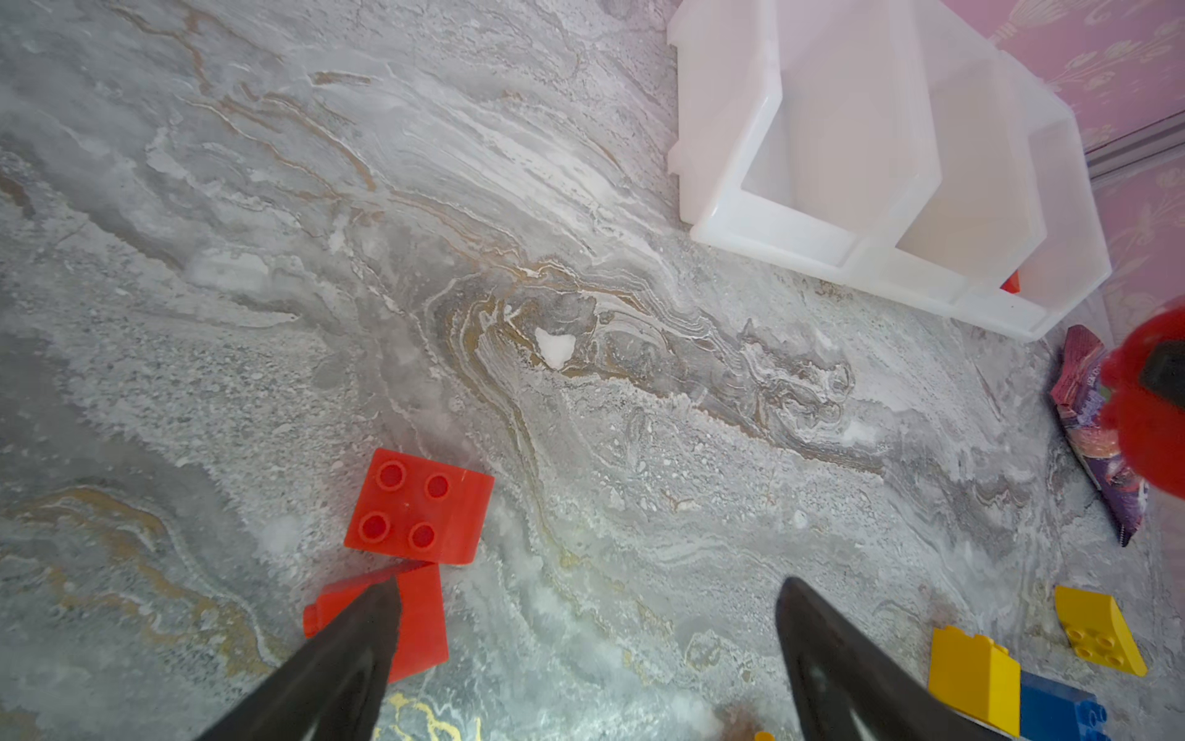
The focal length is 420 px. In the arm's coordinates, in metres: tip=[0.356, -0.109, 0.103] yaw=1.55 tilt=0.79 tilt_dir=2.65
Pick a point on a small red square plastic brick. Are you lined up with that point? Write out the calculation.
Small red square plastic brick: pixel (421, 500)
Where the gripper would land, going straight down: (491, 540)
Error right in the image ≈ -0.030 m
Error up in the image ≈ 0.017 m
Image right, in the arm's axes = (cos(yaw), sin(yaw)) = (cos(1.55), sin(1.55)) = (0.021, 1.000)
Image up, in the arm's axes = (-sin(yaw), cos(yaw)) = (-1.000, 0.021)
Move = error right × image right + error up × image up = -0.030 × (0.021, 1.000) + 0.017 × (-1.000, 0.021) = (-0.018, -0.030) m
New position = tip + move = (0.356, -0.109) + (-0.018, -0.030) = (0.338, -0.139) m
Length of the move = √((-0.018)² + (-0.030)²) = 0.035 m
Lined up (within 0.02 m)? 0.035 ≥ 0.02, so no
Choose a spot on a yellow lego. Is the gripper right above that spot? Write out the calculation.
Yellow lego: pixel (972, 667)
Where the gripper would land, going straight down: (491, 540)
Error right in the image ≈ 0.297 m
Error up in the image ≈ -0.089 m
Image right, in the arm's axes = (cos(yaw), sin(yaw)) = (cos(1.55), sin(1.55)) = (0.021, 1.000)
Image up, in the arm's axes = (-sin(yaw), cos(yaw)) = (-1.000, 0.021)
Move = error right × image right + error up × image up = 0.297 × (0.021, 1.000) + (-0.089) × (-1.000, 0.021) = (0.095, 0.295) m
New position = tip + move = (0.356, -0.109) + (0.095, 0.295) = (0.451, 0.186) m
Length of the move = √(0.095² + 0.295²) = 0.310 m
Lined up (within 0.02 m)? 0.310 ≥ 0.02, so no
